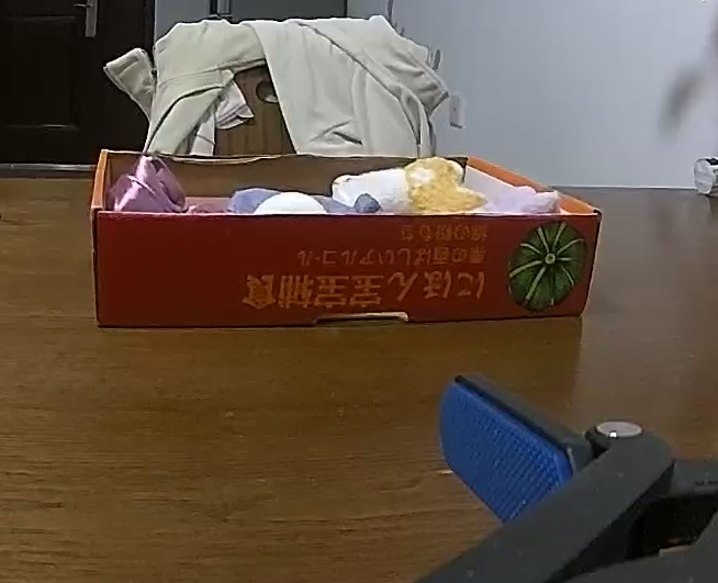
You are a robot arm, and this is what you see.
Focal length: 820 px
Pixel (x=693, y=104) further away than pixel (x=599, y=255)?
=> yes
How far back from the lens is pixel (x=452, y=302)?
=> 20.3 inches
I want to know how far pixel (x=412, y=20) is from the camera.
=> 100.9 inches
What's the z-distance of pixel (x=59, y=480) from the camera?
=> 11.9 inches
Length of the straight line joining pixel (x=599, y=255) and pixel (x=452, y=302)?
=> 9.8 inches
